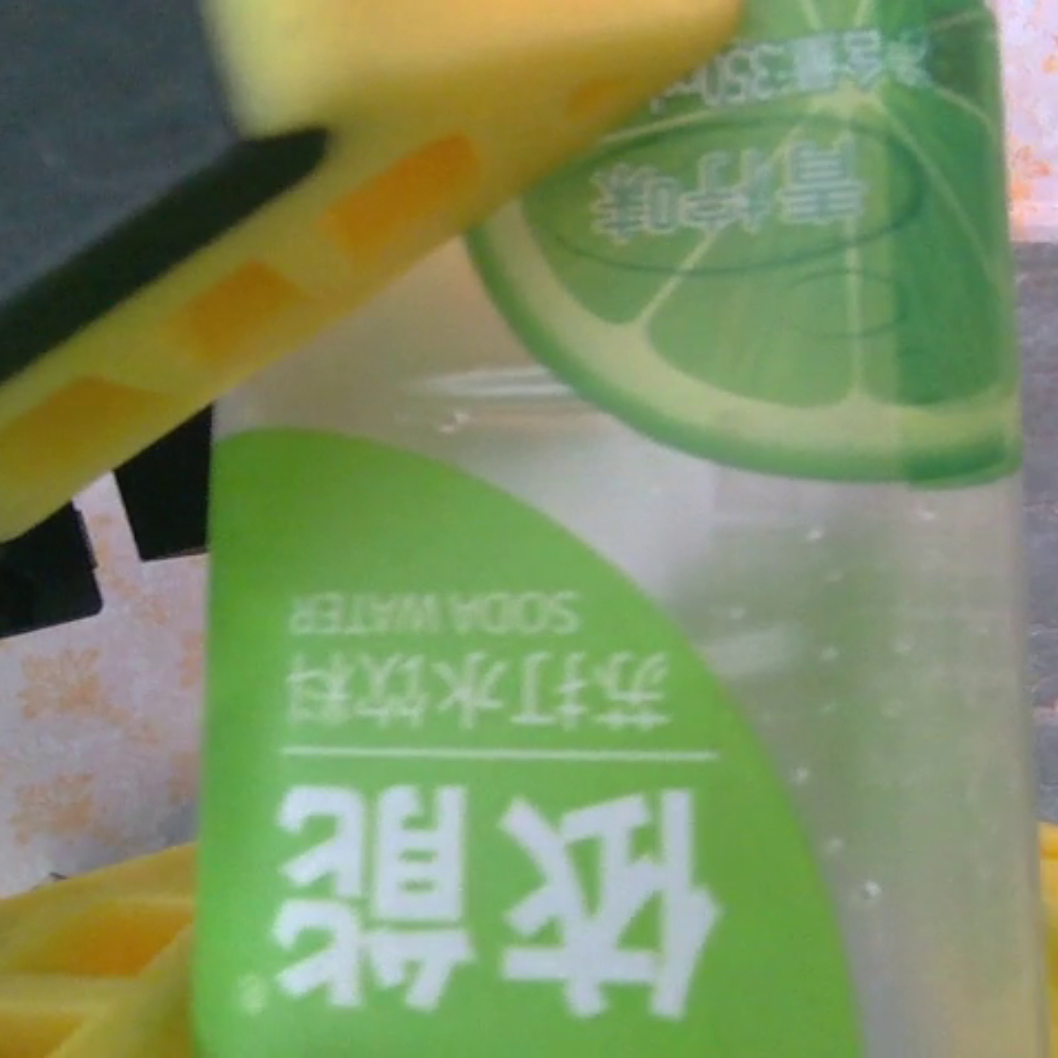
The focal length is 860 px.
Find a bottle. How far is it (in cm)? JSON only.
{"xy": [618, 739], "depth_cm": 5.0}
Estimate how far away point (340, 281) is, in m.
0.049
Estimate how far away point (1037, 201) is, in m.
0.534
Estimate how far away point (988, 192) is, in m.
0.056
